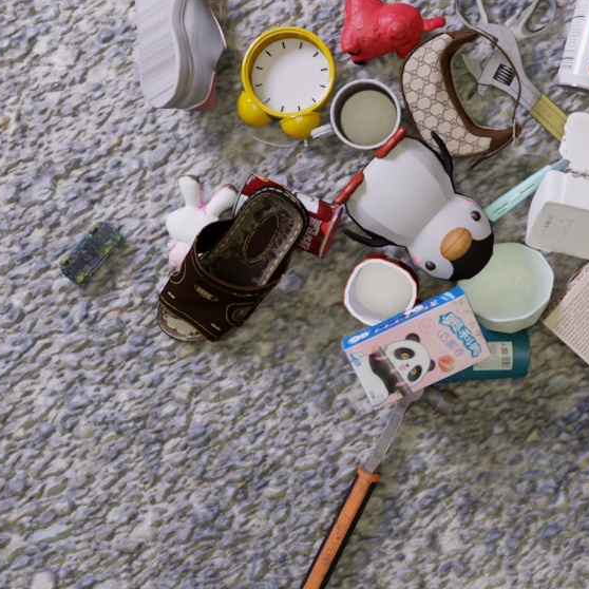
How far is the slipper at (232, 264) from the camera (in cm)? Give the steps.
Edges: (284, 189), (182, 340)
Real size across the view ≈ 21.7 cm
Apparent size = √((284 - 182)² + (340 - 189)²) = 182 px
Focal length ≈ 970 px
Depth = focal length × real size / apparent size = 970 × 21.7 / 182 = 115.7 cm
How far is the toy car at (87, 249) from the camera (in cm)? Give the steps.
Edges: (115, 225), (67, 278)
Real size across the view ≈ 8.9 cm
Apparent size = √((115 - 67)² + (278 - 225)²) = 72 px
Depth = focal length × real size / apparent size = 970 × 8.9 / 72 = 119.9 cm
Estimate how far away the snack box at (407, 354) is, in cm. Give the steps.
Edges: (357, 379), (478, 323)
Real size across the view ≈ 15.4 cm
Apparent size = √((478 - 357)² + (379 - 323)²) = 133 px
Depth = focal length × real size / apparent size = 970 × 15.4 / 133 = 112.3 cm
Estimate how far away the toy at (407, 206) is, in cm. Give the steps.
Edges: (367, 163), (483, 268)
Real size across the view ≈ 18.7 cm
Apparent size = √((483 - 367)² + (268 - 163)²) = 156 px
Depth = focal length × real size / apparent size = 970 × 18.7 / 156 = 116.3 cm
